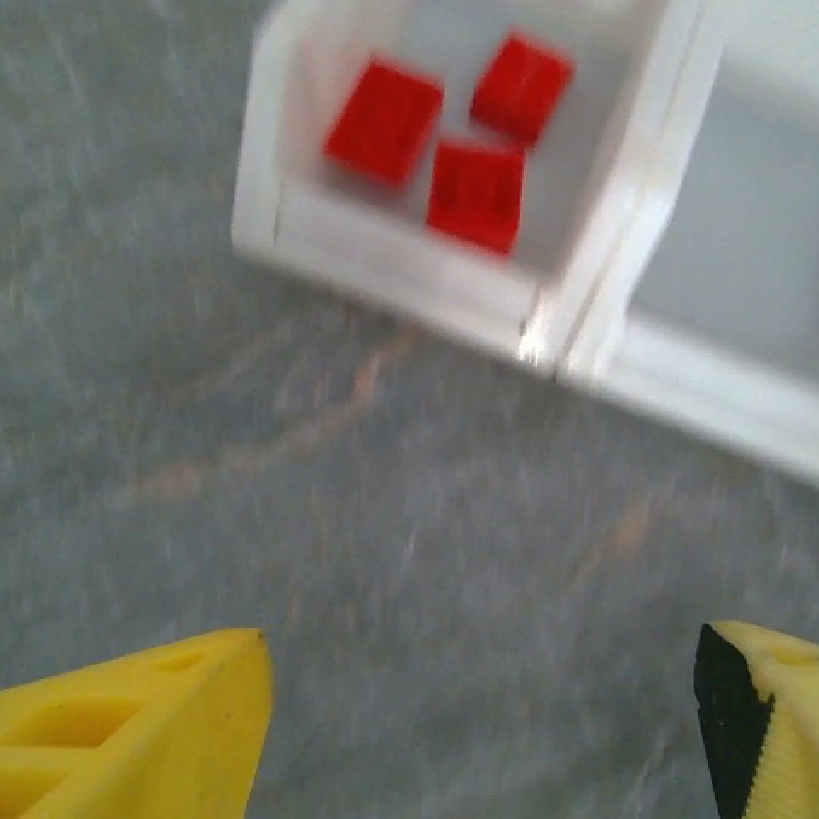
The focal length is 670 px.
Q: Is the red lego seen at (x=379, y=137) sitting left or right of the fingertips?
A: Left.
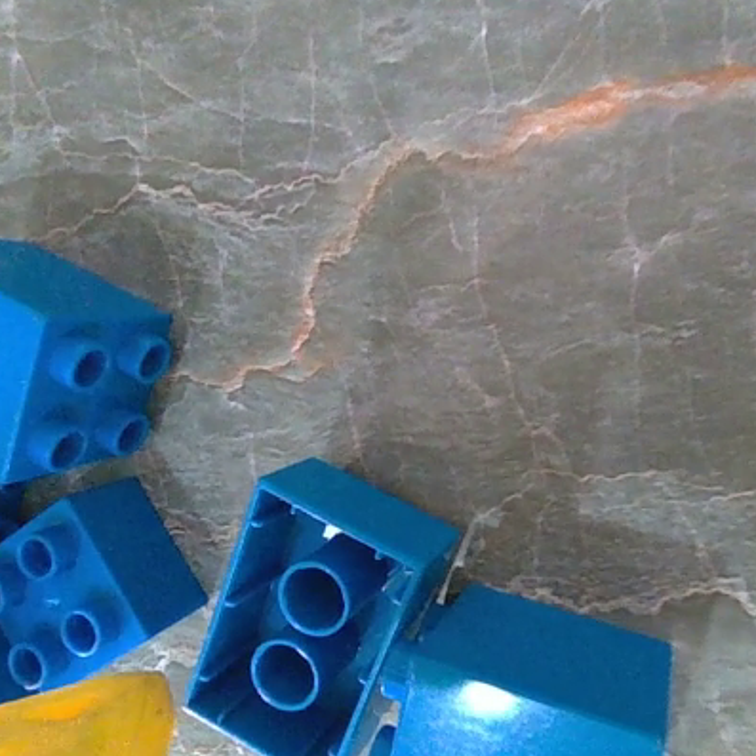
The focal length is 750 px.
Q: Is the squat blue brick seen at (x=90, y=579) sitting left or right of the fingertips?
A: Left.
